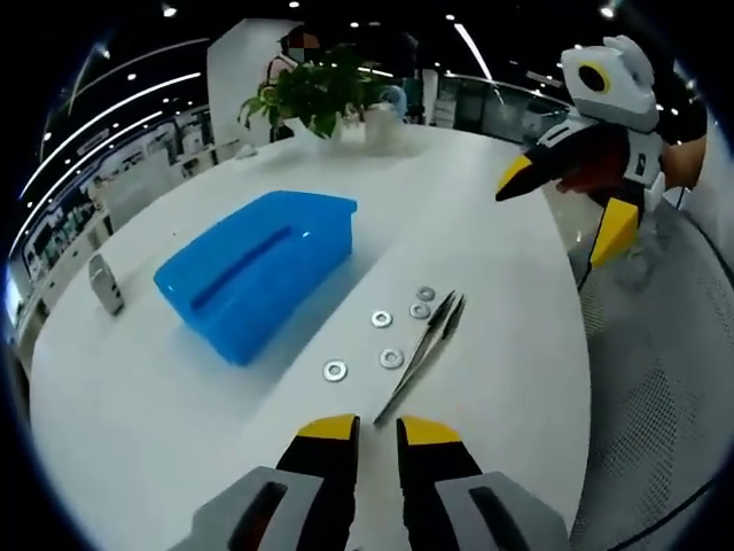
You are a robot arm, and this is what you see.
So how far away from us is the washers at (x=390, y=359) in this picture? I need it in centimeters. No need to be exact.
16 cm
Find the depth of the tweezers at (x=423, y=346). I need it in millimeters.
168 mm
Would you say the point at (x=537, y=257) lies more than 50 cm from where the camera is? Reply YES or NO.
NO
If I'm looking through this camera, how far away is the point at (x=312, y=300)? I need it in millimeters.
199 mm
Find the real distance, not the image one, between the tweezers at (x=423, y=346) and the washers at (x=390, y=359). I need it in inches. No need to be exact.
1 in
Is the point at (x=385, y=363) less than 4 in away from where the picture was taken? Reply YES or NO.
NO
